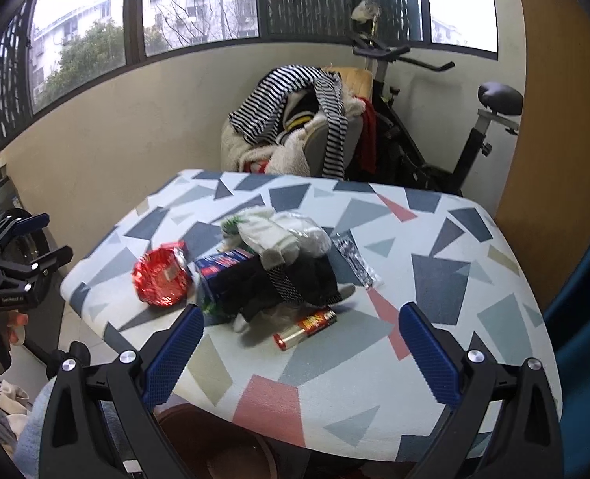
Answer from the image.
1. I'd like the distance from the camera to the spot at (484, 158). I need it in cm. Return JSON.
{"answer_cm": 84.6}
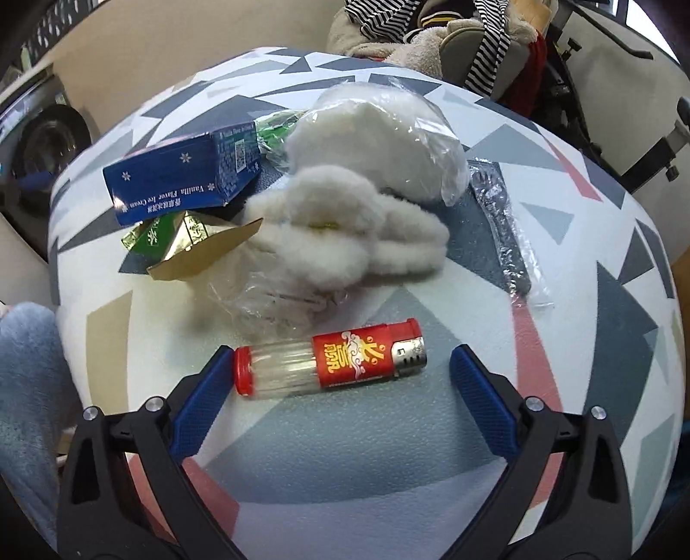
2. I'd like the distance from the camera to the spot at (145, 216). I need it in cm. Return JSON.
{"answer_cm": 11.6}
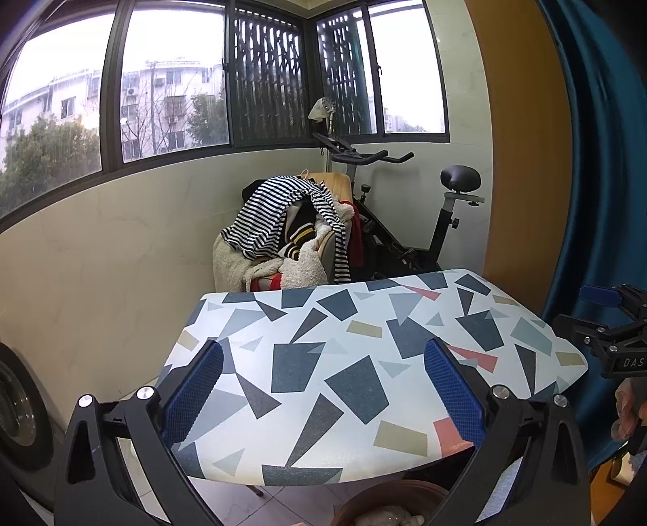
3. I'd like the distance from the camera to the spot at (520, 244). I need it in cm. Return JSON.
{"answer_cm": 64.1}
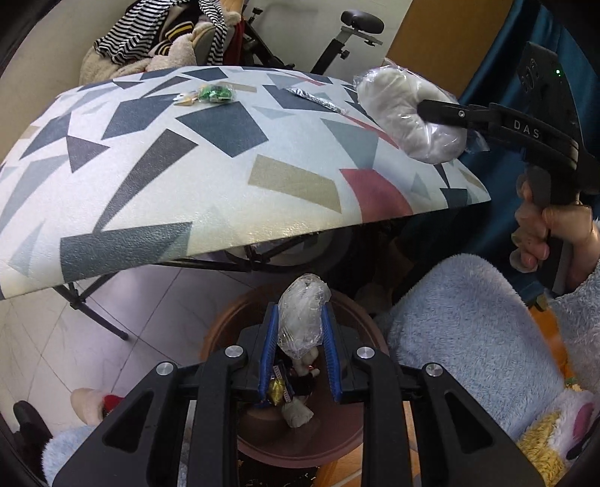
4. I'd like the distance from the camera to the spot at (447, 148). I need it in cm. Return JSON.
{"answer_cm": 14.3}
